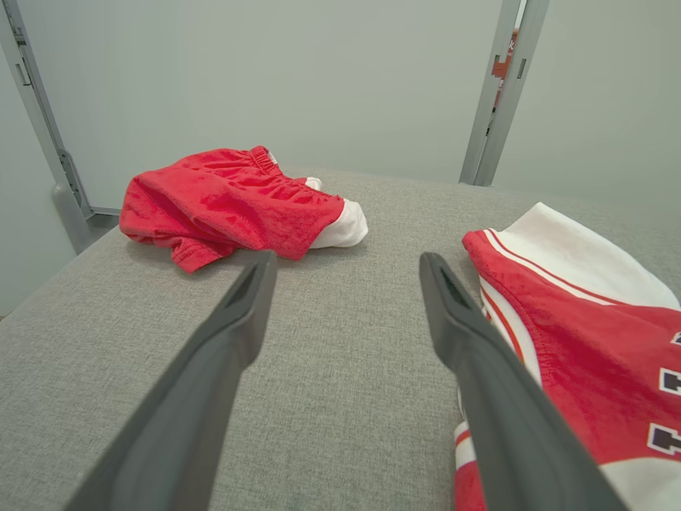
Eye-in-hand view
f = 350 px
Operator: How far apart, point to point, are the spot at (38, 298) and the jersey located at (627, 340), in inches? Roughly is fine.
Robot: 16 inches
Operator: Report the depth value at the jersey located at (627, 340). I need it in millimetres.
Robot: 198 millimetres
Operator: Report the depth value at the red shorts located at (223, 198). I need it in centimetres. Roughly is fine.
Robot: 27 centimetres
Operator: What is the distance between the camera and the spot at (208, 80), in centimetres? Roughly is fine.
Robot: 70 centimetres
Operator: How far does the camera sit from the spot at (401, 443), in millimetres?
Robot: 185 millimetres
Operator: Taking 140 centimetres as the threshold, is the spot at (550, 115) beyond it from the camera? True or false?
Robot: false
